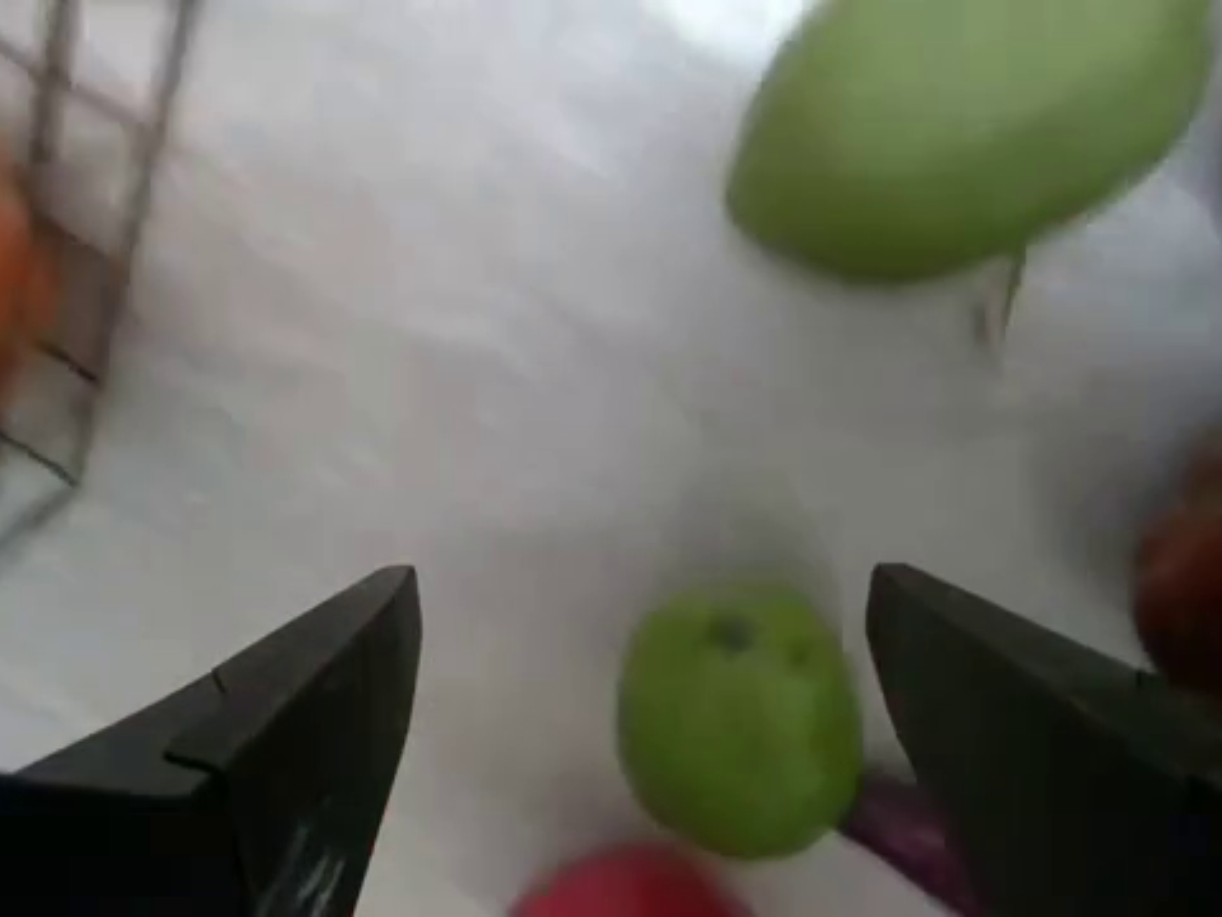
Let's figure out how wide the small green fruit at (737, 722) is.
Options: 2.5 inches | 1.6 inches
1.6 inches
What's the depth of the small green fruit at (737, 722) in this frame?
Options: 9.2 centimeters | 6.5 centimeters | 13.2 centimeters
13.2 centimeters
